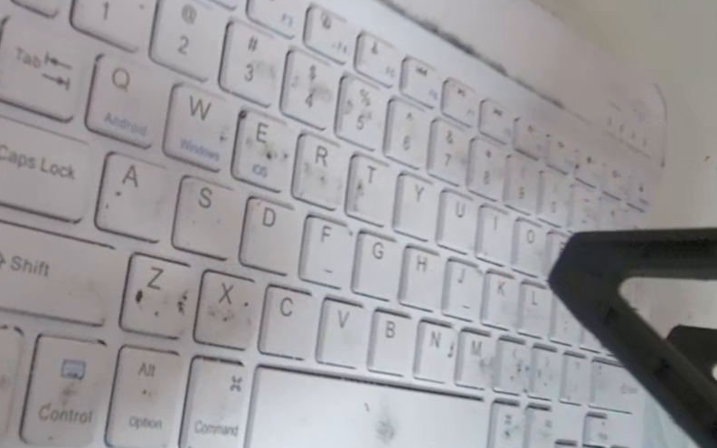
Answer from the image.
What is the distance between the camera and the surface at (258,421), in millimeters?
138 mm, roughly.
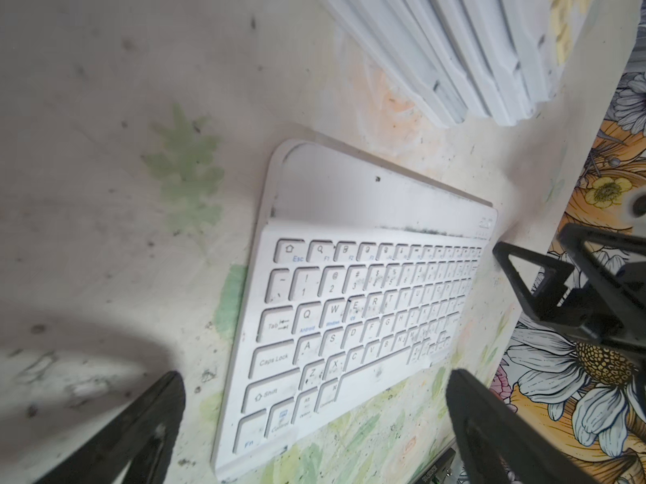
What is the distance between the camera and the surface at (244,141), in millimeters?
89 mm, roughly.
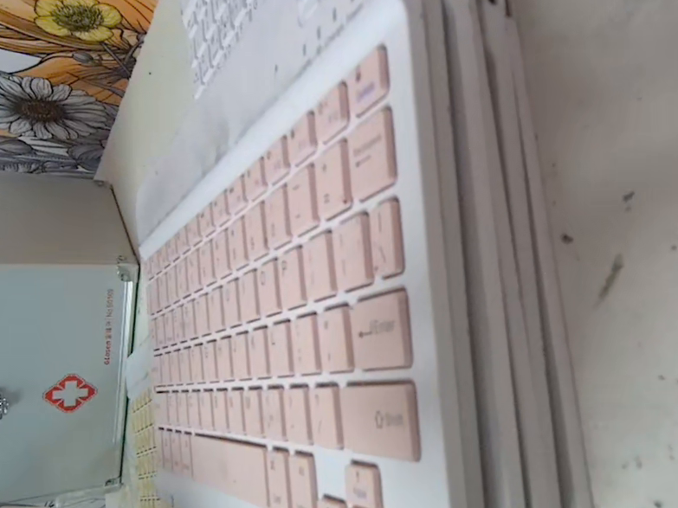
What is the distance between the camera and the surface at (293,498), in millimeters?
156 mm, roughly.
